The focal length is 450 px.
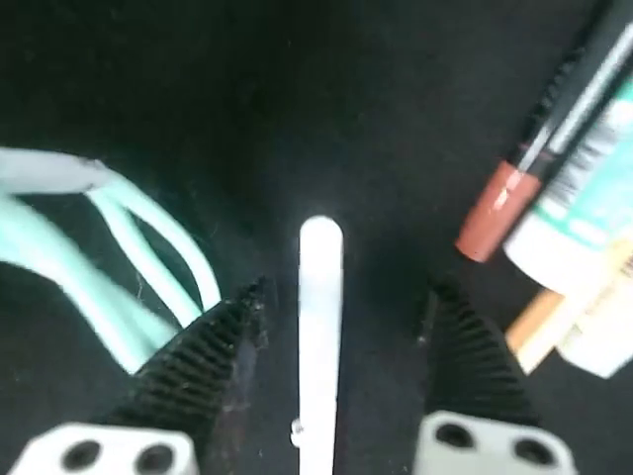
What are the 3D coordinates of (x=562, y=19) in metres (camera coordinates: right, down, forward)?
(0.057, -0.048, 0.101)

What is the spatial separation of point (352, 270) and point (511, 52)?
7.0 centimetres

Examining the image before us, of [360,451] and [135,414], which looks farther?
[360,451]

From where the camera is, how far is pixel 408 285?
0.136 metres

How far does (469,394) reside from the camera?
0.285 ft

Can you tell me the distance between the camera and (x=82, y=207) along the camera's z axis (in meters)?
0.127

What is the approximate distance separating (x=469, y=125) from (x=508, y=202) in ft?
0.072

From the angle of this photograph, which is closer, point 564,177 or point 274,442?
point 564,177

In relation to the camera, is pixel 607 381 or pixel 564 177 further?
pixel 607 381

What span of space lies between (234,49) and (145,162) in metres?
0.039

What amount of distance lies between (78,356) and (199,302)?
5.2 centimetres

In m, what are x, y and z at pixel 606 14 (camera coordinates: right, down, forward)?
(0.064, -0.047, 0.096)

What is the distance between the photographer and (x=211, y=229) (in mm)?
130

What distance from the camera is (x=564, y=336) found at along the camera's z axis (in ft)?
0.426

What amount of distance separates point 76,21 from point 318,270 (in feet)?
0.277

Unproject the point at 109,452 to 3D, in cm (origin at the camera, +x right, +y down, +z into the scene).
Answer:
(-3.2, 3.5, 7.2)

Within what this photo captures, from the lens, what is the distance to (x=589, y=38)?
100mm

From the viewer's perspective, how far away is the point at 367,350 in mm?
149

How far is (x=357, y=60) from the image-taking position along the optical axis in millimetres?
108

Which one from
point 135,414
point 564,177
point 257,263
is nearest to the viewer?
point 135,414

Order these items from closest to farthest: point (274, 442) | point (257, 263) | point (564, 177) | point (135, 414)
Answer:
point (135, 414)
point (564, 177)
point (257, 263)
point (274, 442)

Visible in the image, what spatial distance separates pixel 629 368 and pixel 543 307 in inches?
1.90

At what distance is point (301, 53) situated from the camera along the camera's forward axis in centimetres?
10.8
